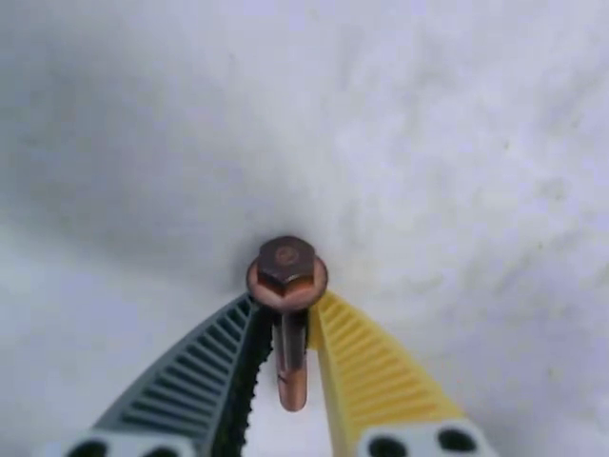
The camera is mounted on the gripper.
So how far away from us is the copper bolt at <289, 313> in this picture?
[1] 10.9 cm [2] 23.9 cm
[1] 10.9 cm
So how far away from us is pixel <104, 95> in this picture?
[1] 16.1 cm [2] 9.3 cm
[2] 9.3 cm
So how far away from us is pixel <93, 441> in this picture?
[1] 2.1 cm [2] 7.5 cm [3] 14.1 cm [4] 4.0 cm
[2] 7.5 cm
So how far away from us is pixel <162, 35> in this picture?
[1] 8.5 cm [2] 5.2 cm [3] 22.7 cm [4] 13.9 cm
[1] 8.5 cm
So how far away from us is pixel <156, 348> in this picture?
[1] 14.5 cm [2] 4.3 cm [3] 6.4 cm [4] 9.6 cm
[1] 14.5 cm
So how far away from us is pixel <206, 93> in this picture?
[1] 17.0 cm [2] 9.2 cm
[2] 9.2 cm
